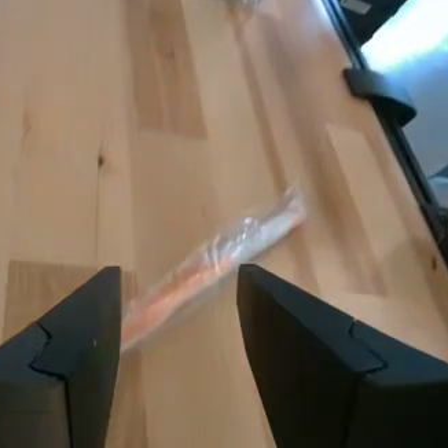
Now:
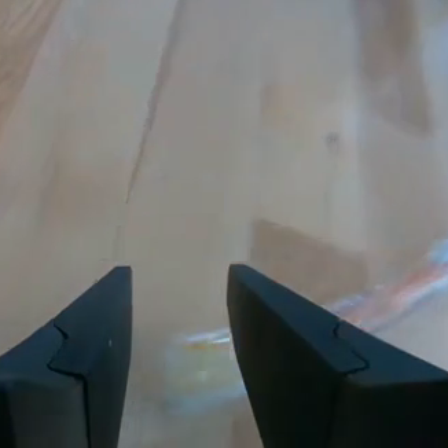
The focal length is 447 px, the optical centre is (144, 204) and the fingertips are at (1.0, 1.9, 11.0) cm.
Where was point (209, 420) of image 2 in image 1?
out of view
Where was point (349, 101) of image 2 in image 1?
[118, 117]
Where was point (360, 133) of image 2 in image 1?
[131, 149]
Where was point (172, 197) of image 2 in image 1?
out of view
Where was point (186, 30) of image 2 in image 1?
out of view
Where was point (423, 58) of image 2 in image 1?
[195, 67]
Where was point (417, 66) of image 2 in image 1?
[189, 79]
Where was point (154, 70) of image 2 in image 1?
out of view
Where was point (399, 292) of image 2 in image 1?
[155, 304]
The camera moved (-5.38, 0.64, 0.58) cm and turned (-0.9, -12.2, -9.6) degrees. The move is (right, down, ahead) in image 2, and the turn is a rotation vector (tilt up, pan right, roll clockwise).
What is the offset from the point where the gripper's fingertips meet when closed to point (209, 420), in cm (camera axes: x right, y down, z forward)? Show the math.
In image 1: out of view, so can't triangulate
Estimated depth ≈ 12.2 cm
Right of the camera = (x − centre x) × depth / focal length = (209 − 144) × 12.2 / 447 = 1.8 cm
Down from the camera = (y − centre y) × depth / focal length = (420 − 204) × 12.2 / 447 = 5.9 cm
From the fingertips = (right, down, depth) − fingertips = (1.8, 5.9, 12.2) − (1.0, 1.9, 11.0) = (0.8, 4.0, 1.2) cm
Would the fingertips close on that exact spot? no
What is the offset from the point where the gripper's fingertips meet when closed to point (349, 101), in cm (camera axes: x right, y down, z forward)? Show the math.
In image 1: (118, 117)
Lens distortion: small
Without the rotation = (118, 117) rotated by (0.9, 12.2, 9.6) degrees = (229, 113)
Disparity in x = 229 − 349 = -120 px
Pixels from centre = 229 − 144 = 85 px
Depth = (focal length × move right − pixels from centre × move ahead) / disparity = (447 × (-5.38) − 85 × 0.58) / (-120) = (-2404.86 − 49.3) / (-120) = -2454.16 / (-120) = 20.5 cm
Right of the camera ≈ 9.5 cm
Down from the camera ≈ -4.8 cm
From the fingertips = (right, down, depth) − fingertips = (9.5, -4.8, 20.5) − (1.0, 1.9, 11.0) = (8.5, -6.7, 9.5) cm
Would the fingertips close on that exact spot? no
